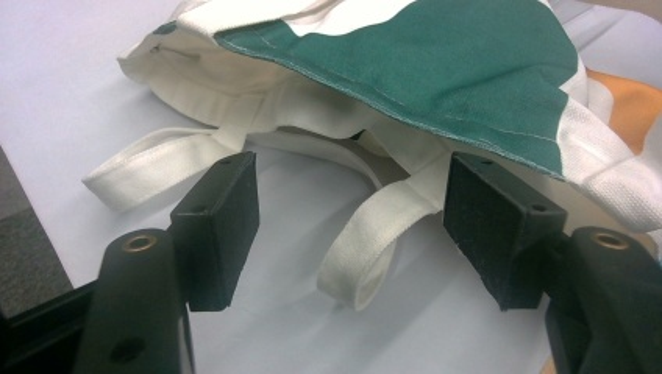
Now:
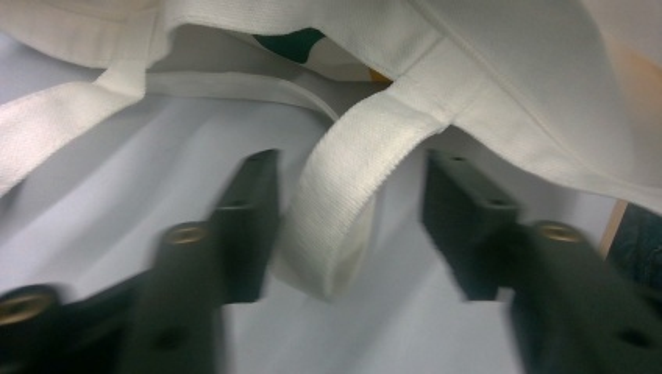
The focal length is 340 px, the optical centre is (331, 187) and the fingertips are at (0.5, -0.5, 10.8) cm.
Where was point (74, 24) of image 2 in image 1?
[199, 93]
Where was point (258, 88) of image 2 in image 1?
[325, 150]
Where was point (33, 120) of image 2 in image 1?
[181, 154]
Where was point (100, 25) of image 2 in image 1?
[216, 96]
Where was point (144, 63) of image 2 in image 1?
[246, 130]
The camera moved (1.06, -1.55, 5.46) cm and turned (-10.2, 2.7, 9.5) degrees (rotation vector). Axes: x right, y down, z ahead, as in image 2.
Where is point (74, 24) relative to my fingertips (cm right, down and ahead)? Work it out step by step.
In image 1: (199, 93)
Lens distortion: small
Corrected for the turn = (199, 93) rotated by (10.2, -2.7, -9.5) degrees = (151, 48)
Shift in x = 151 − 74 = 77 px
Pixels from centre = 151 − 331 = -180 px
Depth = (focal length × move right − pixels from centre × move ahead) ÷ shift = (340 × 1.06 − (-180) × 5.46) ÷ 77 = (360.4 − (-982.8)) ÷ 77 = 1343.2 ÷ 77 = 17.4 cm
Right of the camera ≈ -13.3 cm
Down from the camera ≈ -8.5 cm
From the fingertips = (right, down, depth) − fingertips = (-13.3, -8.5, 17.4) − (0.5, -0.5, 10.8) = (-13.8, -8.0, 6.6) cm
If I closed now, would that point be between the fingertips? no
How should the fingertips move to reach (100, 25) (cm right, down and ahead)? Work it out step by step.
In image 1: (216, 96)
Lens distortion: small
Corrected for the turn = (216, 96) rotated by (10.2, -2.7, -9.5) degrees = (170, 49)
Shift in x = 170 − 100 = 70 px
Pixels from centre = 170 − 331 = -161 px
Depth = (focal length × move right − pixels from centre × move ahead) ÷ shift = (340 × 1.06 − (-161) × 5.46) ÷ 70 = (360.4 − (-879.06)) ÷ 70 = 1239.46 ÷ 70 = 17.7 cm
Right of the camera = (x − centre x) × depth ÷ focal length = (100 − 331) × 17.7 ÷ 340 = -12.0 cm
Down from the camera = (y − centre y) × depth ÷ focal length = (25 − 187) × 17.7 ÷ 340 = -8.4 cm
From the fingertips = (right, down, depth) − fingertips = (-12.0, -8.4, 17.7) − (0.5, -0.5, 10.8) = (-12.5, -7.9, 6.9) cm
If I closed now, would that point be between the fingertips? no
